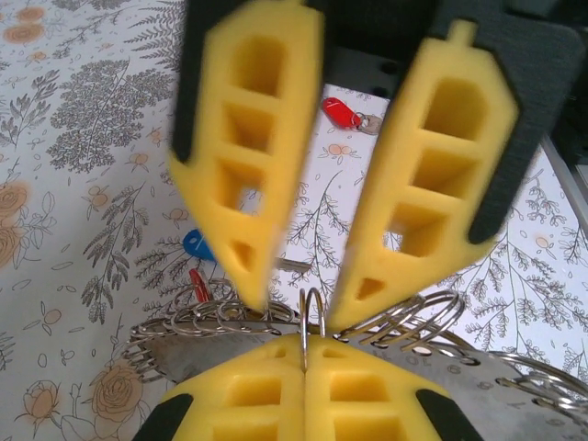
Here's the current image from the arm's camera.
The sideways direction that takes the gripper away from the red key at <341, 112> is left.
best vertical move in the frame to get away from the red key at <341, 112>: down
Compared with the blue key at <196, 244>, the red key at <341, 112> sits to the right in the photo.
For the blue key at <196, 244> versus the red key at <341, 112> in the camera frame, the vertical direction is down.
